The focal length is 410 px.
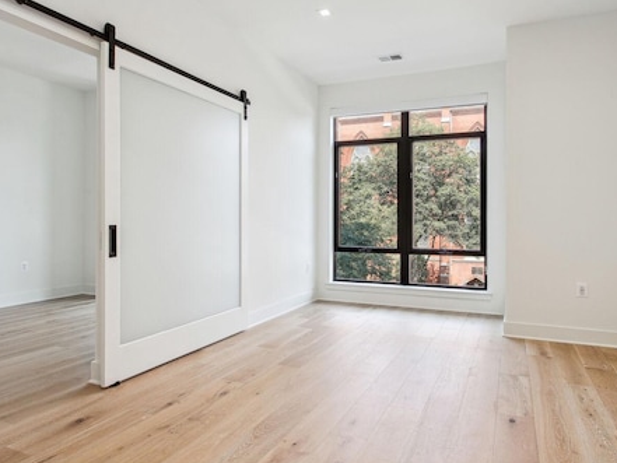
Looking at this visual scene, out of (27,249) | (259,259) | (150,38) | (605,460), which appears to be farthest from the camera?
(27,249)

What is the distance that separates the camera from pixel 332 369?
111 inches

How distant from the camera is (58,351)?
3.38 meters

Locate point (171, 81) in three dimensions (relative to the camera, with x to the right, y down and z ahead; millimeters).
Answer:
(-967, -1073, 3062)

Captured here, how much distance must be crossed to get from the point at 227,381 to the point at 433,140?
352cm

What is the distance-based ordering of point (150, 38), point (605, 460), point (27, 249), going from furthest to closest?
point (27, 249)
point (150, 38)
point (605, 460)

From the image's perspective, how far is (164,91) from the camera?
304 cm

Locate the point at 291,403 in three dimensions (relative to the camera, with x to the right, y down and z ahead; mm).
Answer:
(-83, 948, 2308)

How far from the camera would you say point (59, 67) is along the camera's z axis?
524cm

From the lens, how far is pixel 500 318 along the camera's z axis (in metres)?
4.20

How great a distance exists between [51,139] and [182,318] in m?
3.99

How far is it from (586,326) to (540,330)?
1.17 ft

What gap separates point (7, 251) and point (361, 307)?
169 inches

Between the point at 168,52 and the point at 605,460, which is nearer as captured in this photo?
the point at 605,460

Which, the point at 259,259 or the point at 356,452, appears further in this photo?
the point at 259,259

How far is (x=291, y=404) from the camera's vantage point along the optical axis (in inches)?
90.2

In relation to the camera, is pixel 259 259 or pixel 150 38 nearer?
pixel 150 38

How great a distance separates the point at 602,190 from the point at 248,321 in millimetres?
3283

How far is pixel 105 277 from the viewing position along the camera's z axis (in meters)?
2.63

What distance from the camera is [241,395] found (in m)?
2.45

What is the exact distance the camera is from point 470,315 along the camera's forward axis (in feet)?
14.2

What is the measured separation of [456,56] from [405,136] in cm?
106

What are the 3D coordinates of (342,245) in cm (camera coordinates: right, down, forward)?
(45, 18, 534)
